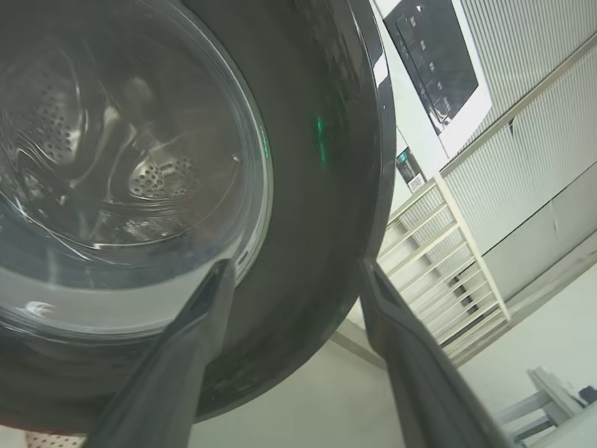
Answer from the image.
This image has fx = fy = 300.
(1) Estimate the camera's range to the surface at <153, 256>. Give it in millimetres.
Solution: Approximately 360mm
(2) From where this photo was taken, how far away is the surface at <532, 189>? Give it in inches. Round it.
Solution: Approximately 79in
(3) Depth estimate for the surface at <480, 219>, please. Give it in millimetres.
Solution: Approximately 1997mm
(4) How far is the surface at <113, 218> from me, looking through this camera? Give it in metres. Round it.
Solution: Approximately 0.34m
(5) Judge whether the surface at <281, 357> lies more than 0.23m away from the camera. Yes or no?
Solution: Yes
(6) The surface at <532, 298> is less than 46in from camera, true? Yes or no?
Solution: No
